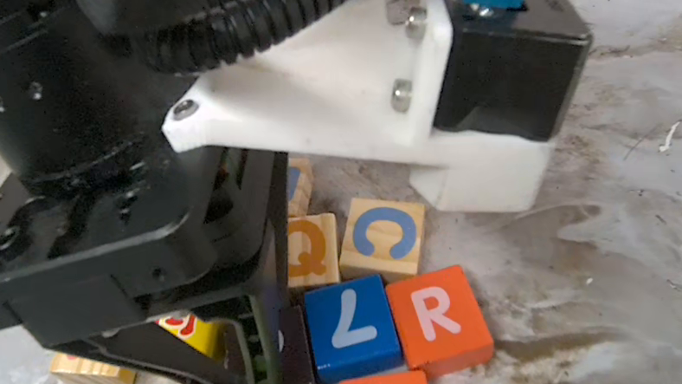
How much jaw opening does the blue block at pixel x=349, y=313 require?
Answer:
2.9 cm
